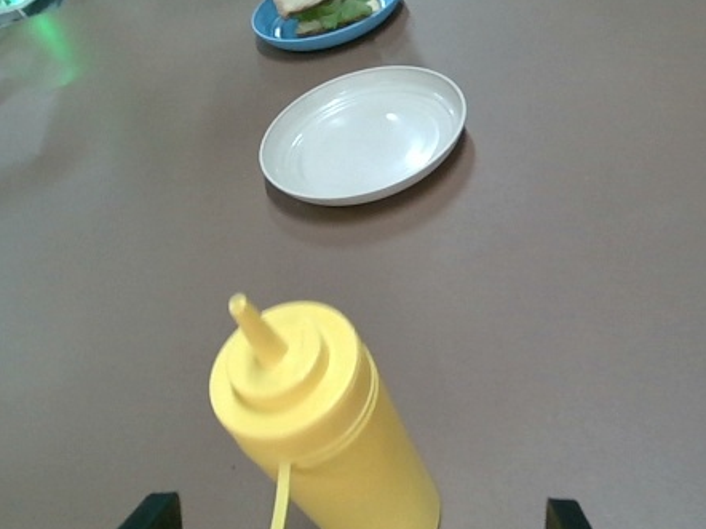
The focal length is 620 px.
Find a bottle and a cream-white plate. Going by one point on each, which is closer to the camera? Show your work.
Bottle: pixel (301, 400), depth ~ 22.0 cm
Cream-white plate: pixel (368, 133), depth ~ 59.8 cm
Depths: 22.0 < 59.8
Closer: bottle
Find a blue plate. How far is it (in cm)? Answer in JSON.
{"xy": [275, 29], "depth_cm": 78.3}
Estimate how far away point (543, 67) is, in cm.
61.3
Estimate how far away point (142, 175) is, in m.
0.652
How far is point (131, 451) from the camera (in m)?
0.426
